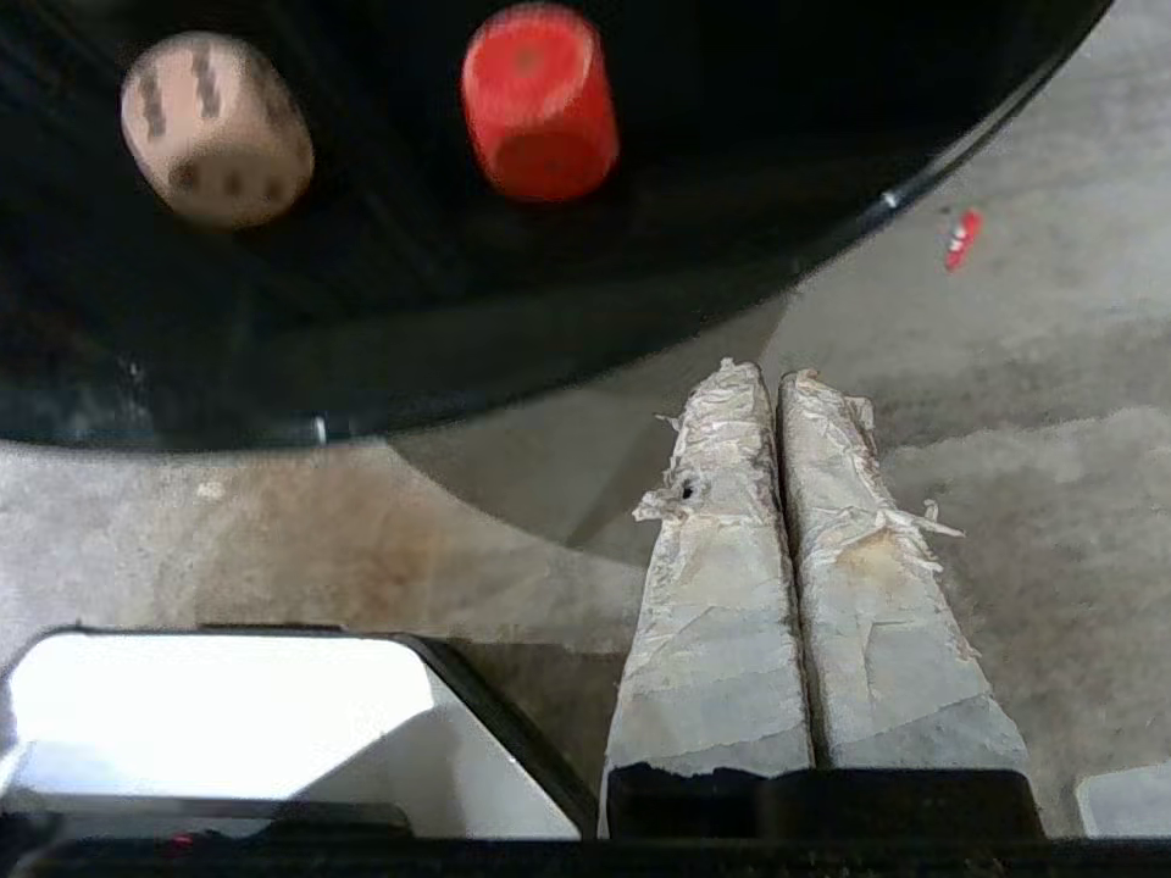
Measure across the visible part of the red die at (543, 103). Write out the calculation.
Real size ≈ 5.5 cm
Edges: (465, 117), (612, 91)
Size in the image = √((612 − 465)² + (117 − 91)²) = 149 px
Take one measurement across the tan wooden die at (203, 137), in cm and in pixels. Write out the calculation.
Real size ≈ 6.4 cm
Edges: (142, 172), (291, 89)
Size in the image = √((291 − 142)² + (172 − 89)²) = 171 px
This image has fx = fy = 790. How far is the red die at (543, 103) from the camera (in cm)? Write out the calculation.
Distance = focal length × real size / size in the image = 790 × 5.5 / 149 = 29.2 cm
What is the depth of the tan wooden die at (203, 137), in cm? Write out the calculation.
Distance = focal length × real size / size in the image = 790 × 6.4 / 171 = 29.6 cm
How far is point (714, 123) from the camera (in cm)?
32.0
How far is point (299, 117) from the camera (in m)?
0.322
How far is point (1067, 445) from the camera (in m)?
0.697
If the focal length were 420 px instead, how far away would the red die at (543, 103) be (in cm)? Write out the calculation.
Distance = focal length × real size / size in the image = 420 × 5.5 / 149 = 15.5 cm
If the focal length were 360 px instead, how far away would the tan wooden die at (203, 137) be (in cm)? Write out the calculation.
Distance = focal length × real size / size in the image = 360 × 6.4 / 171 = 13.5 cm
